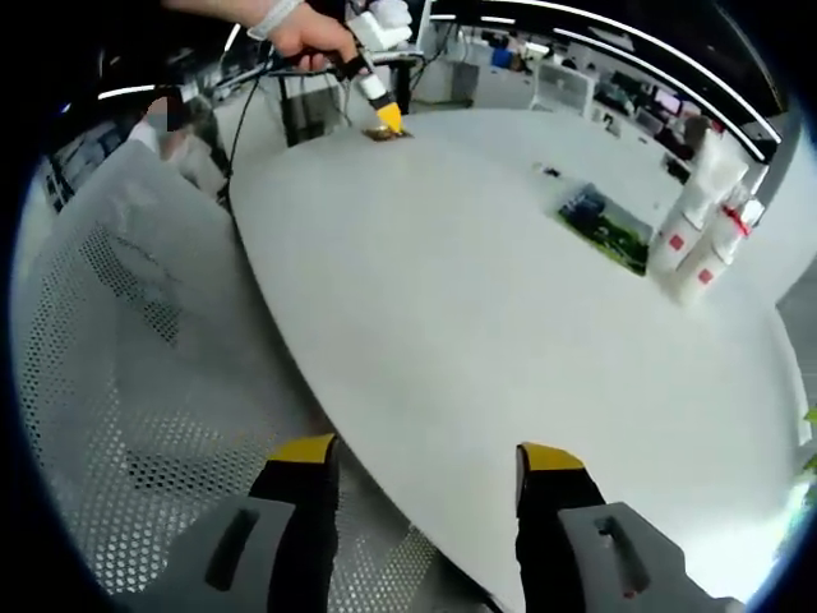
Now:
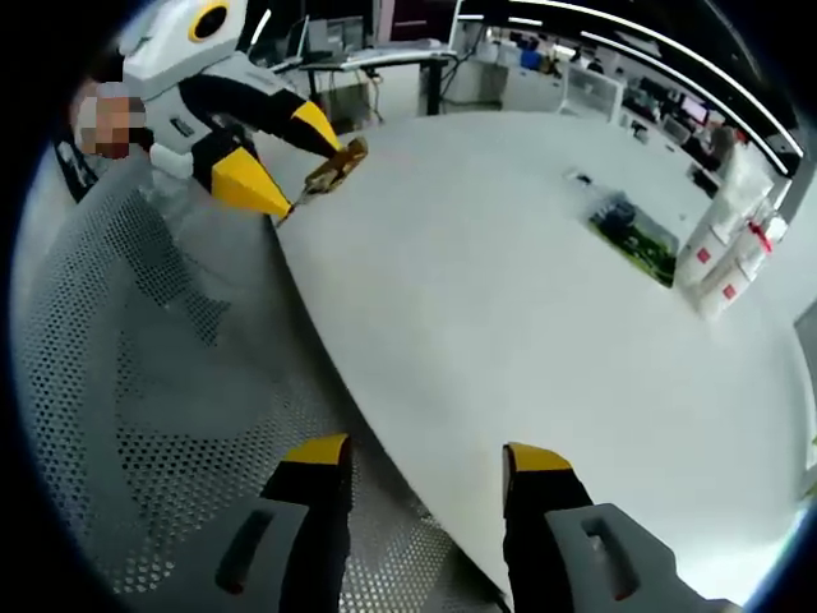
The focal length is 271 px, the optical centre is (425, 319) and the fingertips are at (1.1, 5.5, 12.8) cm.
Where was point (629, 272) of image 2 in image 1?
[602, 263]
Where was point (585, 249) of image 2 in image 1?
[557, 243]
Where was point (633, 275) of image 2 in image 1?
[606, 265]
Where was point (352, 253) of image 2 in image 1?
[318, 258]
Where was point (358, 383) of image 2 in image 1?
[330, 392]
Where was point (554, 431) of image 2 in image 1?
[548, 426]
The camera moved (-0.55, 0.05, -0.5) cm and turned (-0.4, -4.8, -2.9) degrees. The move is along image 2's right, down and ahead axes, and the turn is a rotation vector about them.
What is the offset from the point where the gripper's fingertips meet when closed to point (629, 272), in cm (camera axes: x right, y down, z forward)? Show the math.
Match in image 1: (602, 263)
Lens distortion: too large to triangulate
Depth by eye ≈ 20.3 cm
Right of the camera ≈ 19.7 cm
Down from the camera ≈ -4.5 cm
From the fingertips = (right, down, depth) - fingertips = (19.7, -4.5, 20.3) - (1.1, 5.5, 12.8) = (18.6, -10.0, 7.5) cm
Between the fingers? no
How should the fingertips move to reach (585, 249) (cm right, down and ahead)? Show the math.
Match in image 1: (557, 243)
Lens distortion: too large to triangulate
Depth by eye ≈ 21.4 cm
Right of the camera ≈ 14.8 cm
Down from the camera ≈ -6.5 cm
From the fingertips = (right, down, depth) - fingertips = (14.8, -6.5, 21.4) - (1.1, 5.5, 12.8) = (13.7, -12.0, 8.6) cm
Between the fingers? no
